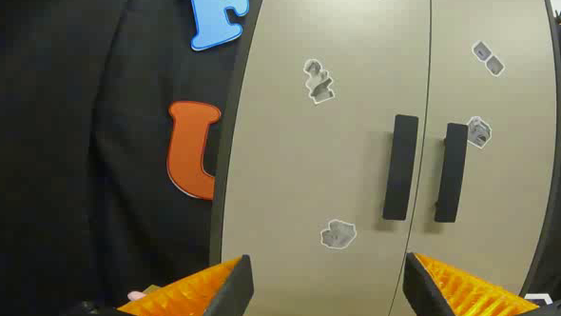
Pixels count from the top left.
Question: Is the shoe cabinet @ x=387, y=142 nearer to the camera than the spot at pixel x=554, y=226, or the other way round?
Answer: shoe cabinet @ x=387, y=142

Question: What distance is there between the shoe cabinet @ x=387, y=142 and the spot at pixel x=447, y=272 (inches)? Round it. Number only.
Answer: 12

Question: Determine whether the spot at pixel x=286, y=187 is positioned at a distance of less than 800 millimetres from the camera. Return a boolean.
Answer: True

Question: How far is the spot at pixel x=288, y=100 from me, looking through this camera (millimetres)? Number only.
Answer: 397

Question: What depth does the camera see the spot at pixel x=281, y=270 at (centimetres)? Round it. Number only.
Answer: 42

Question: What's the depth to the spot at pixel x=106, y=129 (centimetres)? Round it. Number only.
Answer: 80

